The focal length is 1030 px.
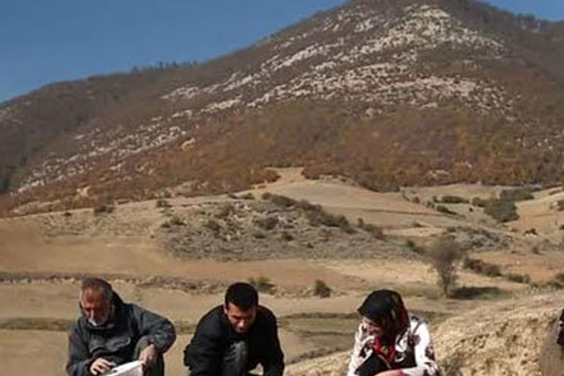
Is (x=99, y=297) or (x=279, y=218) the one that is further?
(x=279, y=218)

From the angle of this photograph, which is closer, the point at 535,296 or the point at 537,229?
the point at 535,296

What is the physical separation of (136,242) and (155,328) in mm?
50036

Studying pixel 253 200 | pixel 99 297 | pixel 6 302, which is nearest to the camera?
pixel 99 297

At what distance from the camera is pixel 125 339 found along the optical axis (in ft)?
30.8

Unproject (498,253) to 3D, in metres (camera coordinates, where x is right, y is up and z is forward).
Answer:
(12.87, -3.87, 60.53)

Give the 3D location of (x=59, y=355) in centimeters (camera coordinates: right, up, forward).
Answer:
(-686, -515, 3160)

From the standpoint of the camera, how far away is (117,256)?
5626 centimetres

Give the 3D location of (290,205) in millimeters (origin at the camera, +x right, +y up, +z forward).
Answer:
(522, -1117, 66559)

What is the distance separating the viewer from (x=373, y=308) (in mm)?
7861

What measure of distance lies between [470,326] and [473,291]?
989 inches

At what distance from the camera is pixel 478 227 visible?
69494mm

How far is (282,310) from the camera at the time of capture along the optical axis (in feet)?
136

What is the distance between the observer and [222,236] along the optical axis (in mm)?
60631

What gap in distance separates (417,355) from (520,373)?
14.4 meters

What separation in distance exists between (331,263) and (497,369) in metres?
34.4

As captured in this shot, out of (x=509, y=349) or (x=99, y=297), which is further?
(x=509, y=349)

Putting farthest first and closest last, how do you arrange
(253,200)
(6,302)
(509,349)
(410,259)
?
(253,200) > (410,259) > (6,302) > (509,349)

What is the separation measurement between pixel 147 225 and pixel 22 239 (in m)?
7.33

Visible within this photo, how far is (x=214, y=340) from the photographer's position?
8329 millimetres

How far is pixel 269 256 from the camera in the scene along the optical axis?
57.7 m

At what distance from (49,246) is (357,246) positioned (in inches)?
691

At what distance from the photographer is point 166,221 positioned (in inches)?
2415
